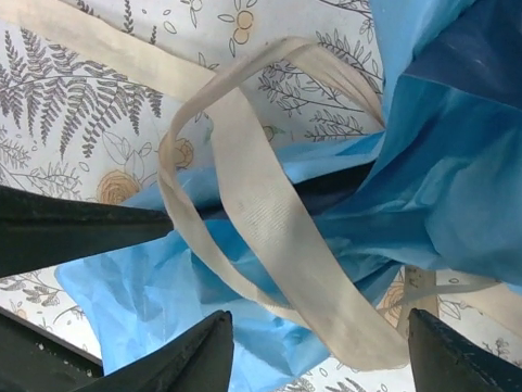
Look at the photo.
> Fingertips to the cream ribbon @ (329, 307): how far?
Approximately 1.3 cm.
